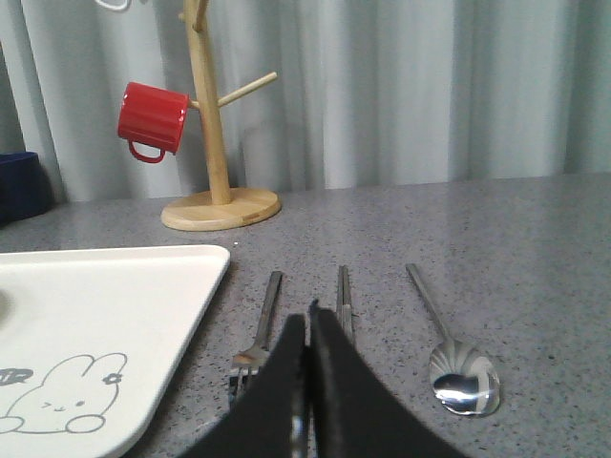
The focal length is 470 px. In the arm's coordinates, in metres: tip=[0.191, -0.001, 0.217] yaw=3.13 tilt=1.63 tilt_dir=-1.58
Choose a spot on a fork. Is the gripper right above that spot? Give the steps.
Fork: at (246, 362)
Spot straight below the gripper: below the picture
Gap right in the picture: about -0.046 m
Gap up in the picture: about 0.132 m
Picture right, in the arm's axes = (cos(yaw), sin(yaw)) = (cos(3.13), sin(3.13)) = (-1.000, 0.012)
Picture up, in the arm's axes = (-sin(yaw), cos(yaw)) = (-0.012, -1.000)
Move = gap right * picture right + gap up * picture up = -0.046 * (-1.000, 0.012) + 0.132 * (-0.012, -1.000) = (0.044, -0.133) m
Goal = tip + move = (0.191, -0.001) + (0.044, -0.133) = (0.235, -0.134) m
Length of the move = sqrt(0.044^2 + (-0.133)^2) = 0.140 m
Lined up (within 0.02 m)? 0.140 >= 0.02, so no
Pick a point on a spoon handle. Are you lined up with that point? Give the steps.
Spoon handle: at (412, 269)
Spot straight below the gripper: below the picture
Gap right in the picture: about 0.079 m
Gap up in the picture: about 0.271 m
Picture right, in the arm's axes = (cos(yaw), sin(yaw)) = (cos(3.13), sin(3.13)) = (-1.000, 0.012)
Picture up, in the arm's axes = (-sin(yaw), cos(yaw)) = (-0.012, -1.000)
Move = gap right * picture right + gap up * picture up = 0.079 * (-1.000, 0.012) + 0.271 * (-0.012, -1.000) = (-0.082, -0.270) m
Goal = tip + move = (0.191, -0.001) + (-0.082, -0.270) = (0.109, -0.271) m
Length of the move = sqrt((-0.082)^2 + (-0.270)^2) = 0.282 m
Lined up (within 0.02 m)? 0.282 >= 0.02, so no
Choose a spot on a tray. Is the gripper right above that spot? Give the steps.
Tray: at (98, 323)
Spot straight below the gripper: below the picture
Gap right in the picture: about -0.167 m
Gap up in the picture: about 0.210 m
Picture right, in the arm's axes = (cos(yaw), sin(yaw)) = (cos(3.13), sin(3.13)) = (-1.000, 0.012)
Picture up, in the arm's axes = (-sin(yaw), cos(yaw)) = (-0.012, -1.000)
Move = gap right * picture right + gap up * picture up = -0.167 * (-1.000, 0.012) + 0.210 * (-0.012, -1.000) = (0.164, -0.212) m
Goal = tip + move = (0.191, -0.001) + (0.164, -0.212) = (0.355, -0.213) m
Length of the move = sqrt(0.164^2 + (-0.212)^2) = 0.268 m
Lined up (within 0.02 m)? 0.268 >= 0.02, so no
